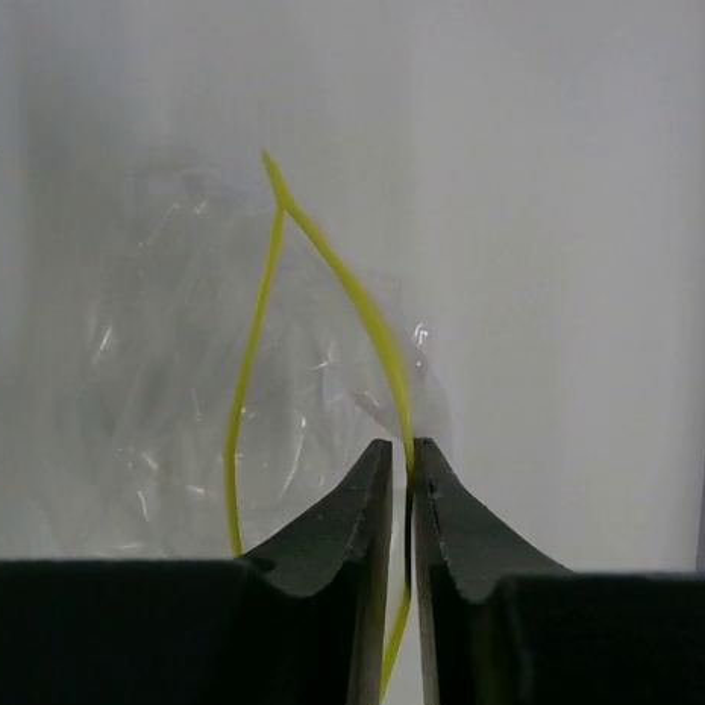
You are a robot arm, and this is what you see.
Suppose you drive the end effector forward by 200 mm. Would you still come up short of the yellow zip strip at x=379, y=332?

No.

How far to the left or right of where the gripper is pointing is the yellow zip strip at x=379, y=332? Report lengths in millimetres.

It's 10 mm to the left.

